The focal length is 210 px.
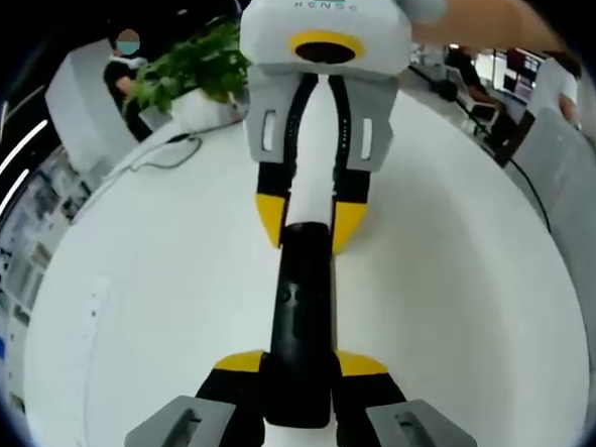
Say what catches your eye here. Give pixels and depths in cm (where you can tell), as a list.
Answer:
- cable [164,151]
- long black remote control [302,318]: 11.9 cm
- white table [150,318]: 17.0 cm
- person [121,62]
- green plant [197,76]

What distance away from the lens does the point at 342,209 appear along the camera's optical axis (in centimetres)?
15.3

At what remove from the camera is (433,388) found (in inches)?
3.65

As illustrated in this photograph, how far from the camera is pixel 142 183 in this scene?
40.0cm

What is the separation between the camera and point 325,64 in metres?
0.09

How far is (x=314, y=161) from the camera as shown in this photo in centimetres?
29.6

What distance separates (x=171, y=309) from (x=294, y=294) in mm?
138

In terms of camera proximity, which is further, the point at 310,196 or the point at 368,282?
the point at 310,196

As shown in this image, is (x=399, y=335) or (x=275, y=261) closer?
(x=399, y=335)

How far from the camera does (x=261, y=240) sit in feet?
0.69

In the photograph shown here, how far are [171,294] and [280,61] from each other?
0.22 meters

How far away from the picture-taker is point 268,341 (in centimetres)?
14.4

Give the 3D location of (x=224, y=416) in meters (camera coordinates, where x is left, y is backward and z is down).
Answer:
(0.024, -0.044, 0.061)

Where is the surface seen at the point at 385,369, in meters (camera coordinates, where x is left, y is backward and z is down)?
(-0.039, -0.072, 0.064)

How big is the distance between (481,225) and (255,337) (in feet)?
0.83

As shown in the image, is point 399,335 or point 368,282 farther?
point 368,282

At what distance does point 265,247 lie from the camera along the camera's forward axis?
20.6cm

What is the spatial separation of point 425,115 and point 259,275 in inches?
18.76
